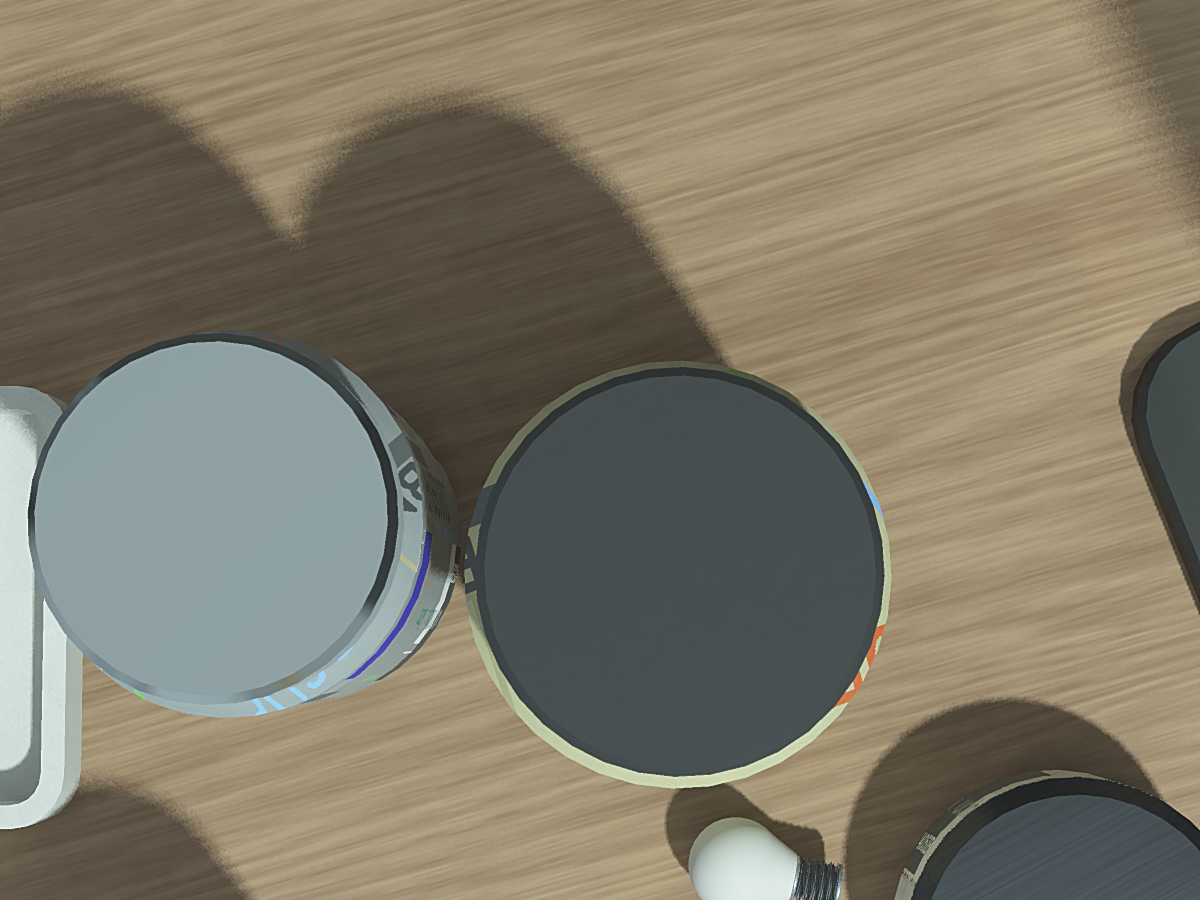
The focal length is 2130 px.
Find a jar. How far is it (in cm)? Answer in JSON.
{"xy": [241, 526], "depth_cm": 43.1}
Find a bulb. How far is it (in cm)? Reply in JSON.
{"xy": [756, 866], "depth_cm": 53.0}
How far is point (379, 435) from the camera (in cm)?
43.5
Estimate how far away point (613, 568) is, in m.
0.424
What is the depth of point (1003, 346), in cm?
56.3
